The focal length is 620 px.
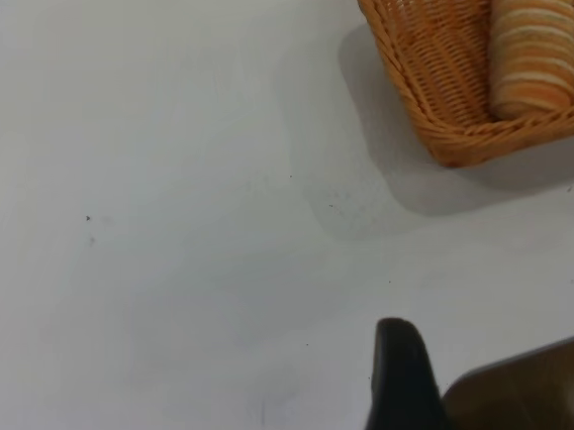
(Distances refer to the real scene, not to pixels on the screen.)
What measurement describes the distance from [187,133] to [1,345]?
0.22m

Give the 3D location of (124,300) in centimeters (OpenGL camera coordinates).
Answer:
(-11.9, -6.3, -45.4)

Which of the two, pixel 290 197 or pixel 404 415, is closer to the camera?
pixel 404 415

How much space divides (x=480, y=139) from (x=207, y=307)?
219 millimetres

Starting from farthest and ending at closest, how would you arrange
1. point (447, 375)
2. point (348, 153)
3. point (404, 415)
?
point (348, 153), point (447, 375), point (404, 415)

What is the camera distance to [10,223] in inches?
19.33

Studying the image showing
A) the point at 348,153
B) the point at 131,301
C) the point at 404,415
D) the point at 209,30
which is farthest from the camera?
the point at 209,30

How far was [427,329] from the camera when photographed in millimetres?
428

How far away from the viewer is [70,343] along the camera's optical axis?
44.2 cm

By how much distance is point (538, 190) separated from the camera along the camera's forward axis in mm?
471

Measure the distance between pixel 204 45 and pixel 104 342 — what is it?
0.28 m

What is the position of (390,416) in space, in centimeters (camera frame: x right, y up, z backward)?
(1.5, -2.9, -9.0)

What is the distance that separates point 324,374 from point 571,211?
21.9 cm

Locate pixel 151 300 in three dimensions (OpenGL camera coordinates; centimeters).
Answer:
(-9.9, -6.3, -45.2)

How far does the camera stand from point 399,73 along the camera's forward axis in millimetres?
414

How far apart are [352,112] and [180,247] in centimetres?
18.1

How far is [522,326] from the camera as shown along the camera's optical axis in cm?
42.5

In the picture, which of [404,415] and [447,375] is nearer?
[404,415]

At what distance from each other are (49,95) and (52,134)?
43 millimetres

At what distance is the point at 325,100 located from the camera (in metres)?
0.53

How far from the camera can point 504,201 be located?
1.540 ft

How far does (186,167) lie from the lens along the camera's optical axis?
0.50 metres

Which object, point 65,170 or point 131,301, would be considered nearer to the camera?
point 131,301
